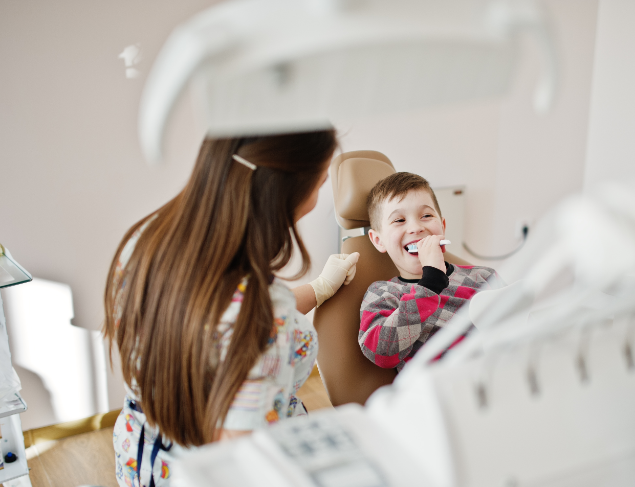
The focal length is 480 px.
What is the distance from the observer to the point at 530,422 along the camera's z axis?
0.36 meters

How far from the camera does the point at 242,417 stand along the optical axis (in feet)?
1.97

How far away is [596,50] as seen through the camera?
7.97ft

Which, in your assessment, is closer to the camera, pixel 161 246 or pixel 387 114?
pixel 387 114

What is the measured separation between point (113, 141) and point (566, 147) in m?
2.18

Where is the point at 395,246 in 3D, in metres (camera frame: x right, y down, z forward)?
(0.21, 0.01, 1.29)

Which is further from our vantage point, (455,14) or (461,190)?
(461,190)

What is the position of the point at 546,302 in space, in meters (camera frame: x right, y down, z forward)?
(0.23, 0.06, 0.49)

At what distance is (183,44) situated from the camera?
0.25 meters

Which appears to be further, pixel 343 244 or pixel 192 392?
pixel 343 244

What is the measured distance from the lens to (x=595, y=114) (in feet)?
8.14

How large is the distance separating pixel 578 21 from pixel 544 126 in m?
0.53

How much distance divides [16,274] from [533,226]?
2347 millimetres

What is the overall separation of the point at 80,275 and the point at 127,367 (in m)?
1.09

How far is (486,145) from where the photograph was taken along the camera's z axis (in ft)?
7.82

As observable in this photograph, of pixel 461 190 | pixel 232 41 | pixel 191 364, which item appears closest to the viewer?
pixel 232 41

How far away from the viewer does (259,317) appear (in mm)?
614

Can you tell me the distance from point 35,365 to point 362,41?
183cm

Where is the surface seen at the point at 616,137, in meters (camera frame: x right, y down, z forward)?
(1.49, -0.53, 2.39)

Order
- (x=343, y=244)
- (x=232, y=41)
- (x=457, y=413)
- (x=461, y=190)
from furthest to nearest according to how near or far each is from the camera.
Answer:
(x=461, y=190) > (x=343, y=244) > (x=457, y=413) > (x=232, y=41)

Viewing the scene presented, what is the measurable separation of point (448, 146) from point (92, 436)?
6.42 feet

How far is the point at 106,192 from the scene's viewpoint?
168 cm

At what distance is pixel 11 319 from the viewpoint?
5.33ft
